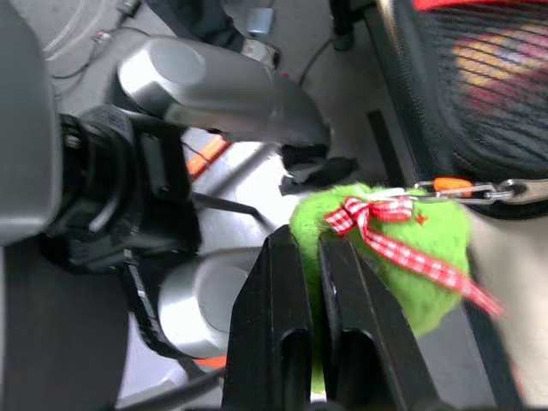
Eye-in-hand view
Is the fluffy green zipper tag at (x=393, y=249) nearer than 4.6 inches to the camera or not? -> yes
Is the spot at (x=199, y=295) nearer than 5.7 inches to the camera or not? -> no
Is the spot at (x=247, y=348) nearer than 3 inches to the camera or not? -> yes
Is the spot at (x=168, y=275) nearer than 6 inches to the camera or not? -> no
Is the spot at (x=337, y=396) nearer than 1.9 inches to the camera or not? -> no
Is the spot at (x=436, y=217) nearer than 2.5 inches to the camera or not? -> no
